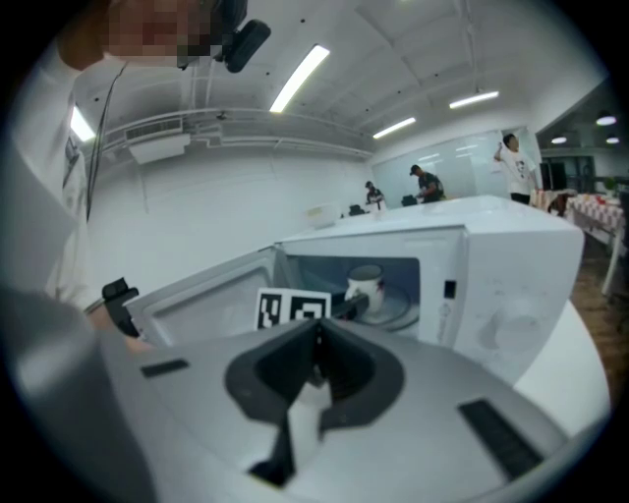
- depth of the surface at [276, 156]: 311.5 centimeters
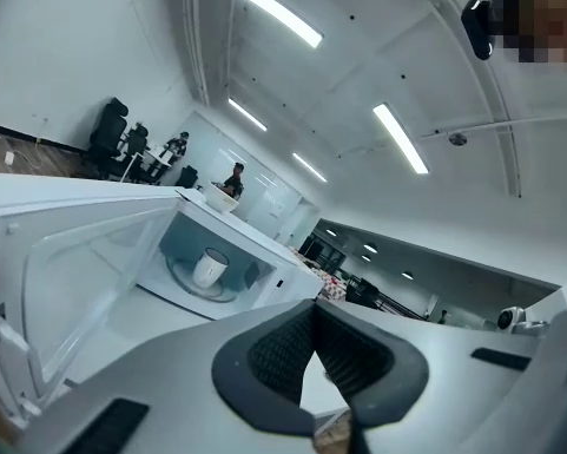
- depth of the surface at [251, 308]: 46.6 centimeters
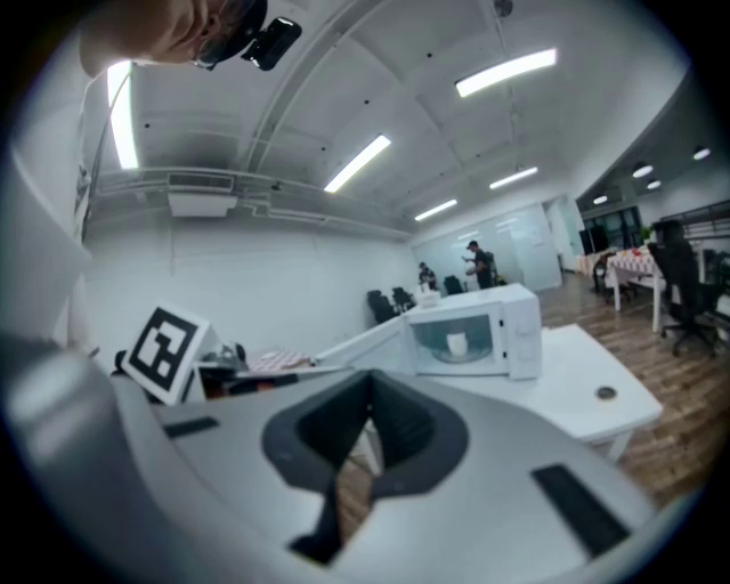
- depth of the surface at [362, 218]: 427.3 centimeters
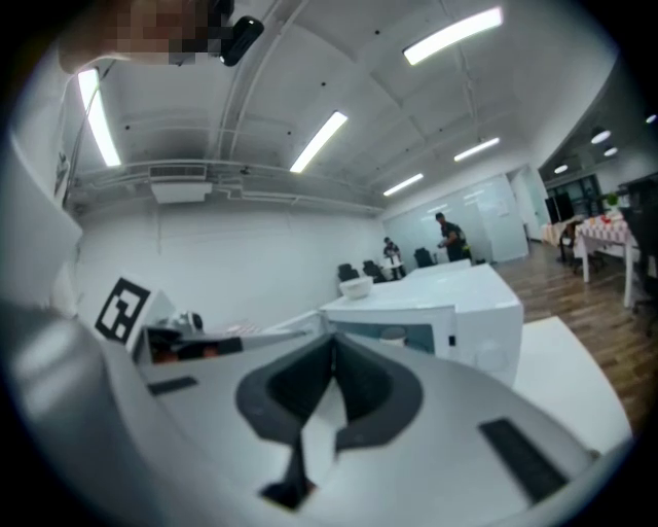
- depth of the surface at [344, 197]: 442.4 centimeters
